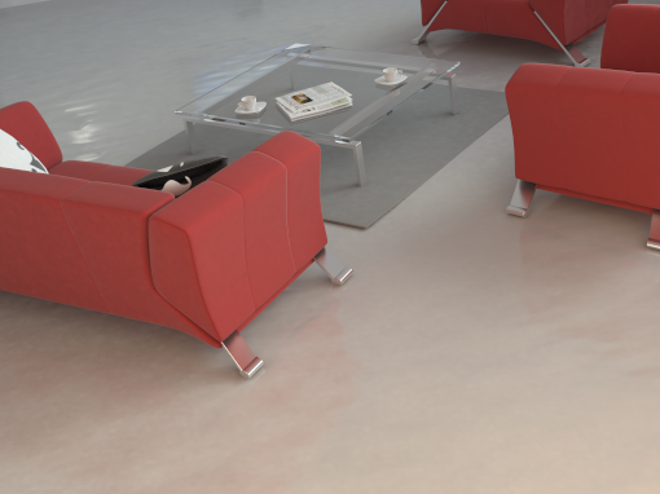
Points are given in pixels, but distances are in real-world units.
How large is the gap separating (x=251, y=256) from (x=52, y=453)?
1030 millimetres

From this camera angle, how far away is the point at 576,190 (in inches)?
201

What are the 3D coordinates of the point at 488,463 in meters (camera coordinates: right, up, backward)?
(0.53, -0.72, -3.83)

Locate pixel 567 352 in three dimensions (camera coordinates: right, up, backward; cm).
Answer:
(89, -40, -430)

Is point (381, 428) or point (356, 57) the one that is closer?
point (381, 428)

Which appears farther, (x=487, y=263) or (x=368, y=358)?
(x=487, y=263)

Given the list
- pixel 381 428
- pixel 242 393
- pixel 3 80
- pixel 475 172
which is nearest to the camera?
pixel 381 428

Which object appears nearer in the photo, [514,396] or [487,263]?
[514,396]

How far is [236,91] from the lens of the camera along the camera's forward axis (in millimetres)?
6381

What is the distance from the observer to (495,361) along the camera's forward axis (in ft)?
14.2

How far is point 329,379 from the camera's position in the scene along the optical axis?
437 centimetres

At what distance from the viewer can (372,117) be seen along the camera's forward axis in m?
5.80

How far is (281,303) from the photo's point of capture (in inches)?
193

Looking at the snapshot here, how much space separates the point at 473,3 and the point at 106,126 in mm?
2368

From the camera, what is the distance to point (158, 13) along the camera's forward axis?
8953 millimetres

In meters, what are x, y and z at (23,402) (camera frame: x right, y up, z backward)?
(-1.18, -0.60, -4.53)

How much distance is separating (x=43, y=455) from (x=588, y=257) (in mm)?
2337

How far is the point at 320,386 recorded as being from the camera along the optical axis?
4.34 metres

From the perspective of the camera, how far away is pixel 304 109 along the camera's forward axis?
19.5 feet

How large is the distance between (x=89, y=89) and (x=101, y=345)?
321 centimetres

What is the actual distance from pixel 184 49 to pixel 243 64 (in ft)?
2.10

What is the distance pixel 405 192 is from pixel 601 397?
188 cm

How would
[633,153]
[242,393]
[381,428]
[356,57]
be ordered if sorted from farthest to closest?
[356,57], [633,153], [242,393], [381,428]
